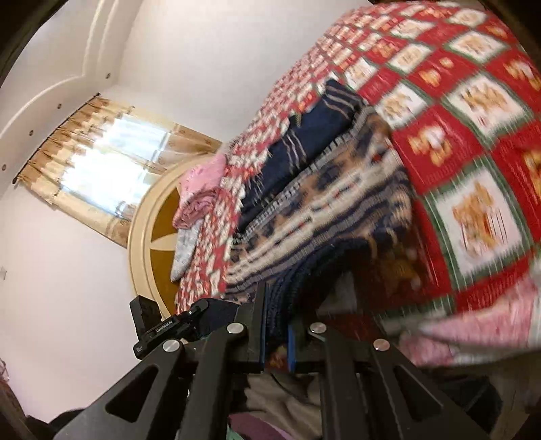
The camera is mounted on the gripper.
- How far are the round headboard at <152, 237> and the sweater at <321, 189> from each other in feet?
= 5.0
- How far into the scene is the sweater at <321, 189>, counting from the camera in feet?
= 0.9
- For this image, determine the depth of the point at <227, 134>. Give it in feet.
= 7.5
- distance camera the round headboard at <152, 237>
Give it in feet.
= 4.7
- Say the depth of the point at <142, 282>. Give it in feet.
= 4.2
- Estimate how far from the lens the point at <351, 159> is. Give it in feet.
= 0.8
